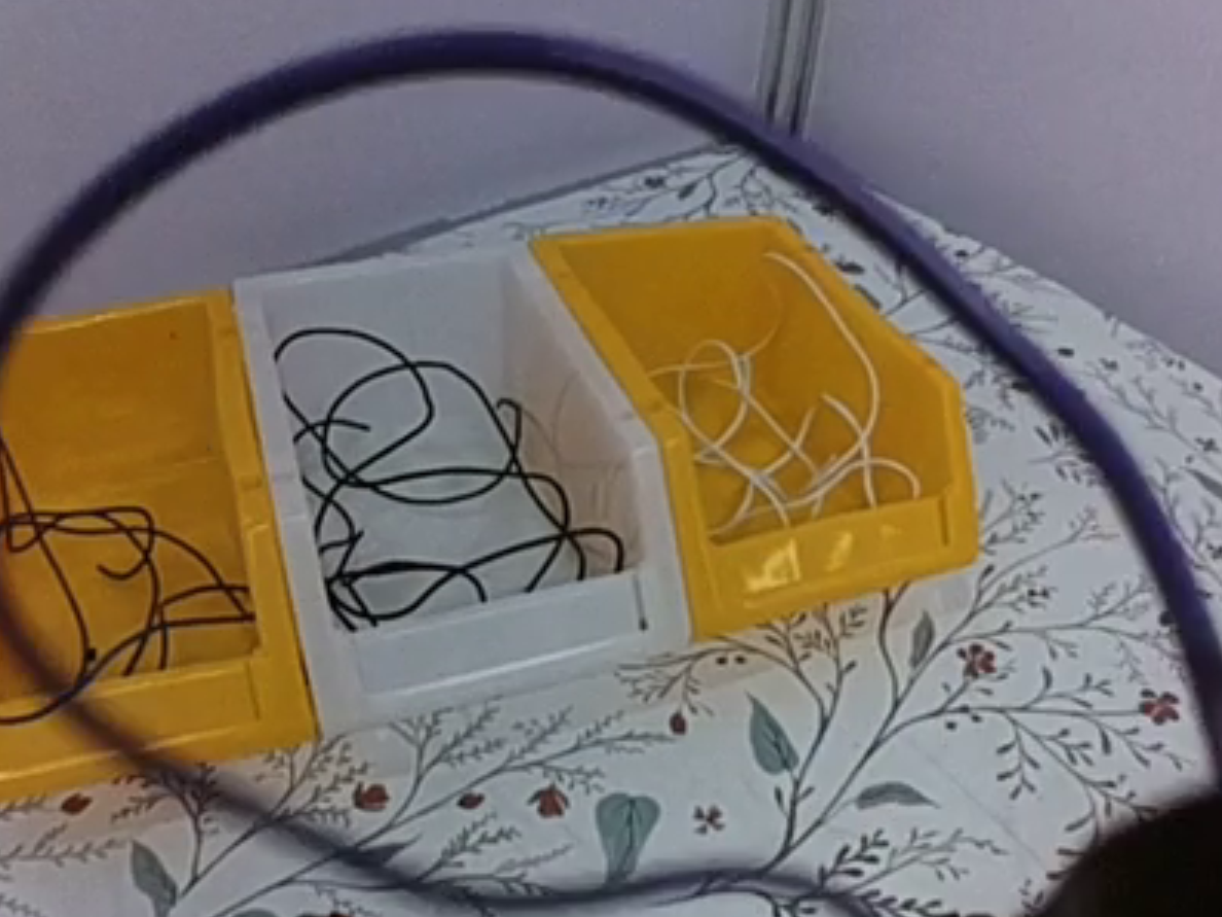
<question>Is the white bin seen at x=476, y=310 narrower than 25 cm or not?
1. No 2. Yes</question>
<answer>2</answer>
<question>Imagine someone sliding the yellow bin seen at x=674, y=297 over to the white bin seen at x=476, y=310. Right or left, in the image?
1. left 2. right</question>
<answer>1</answer>
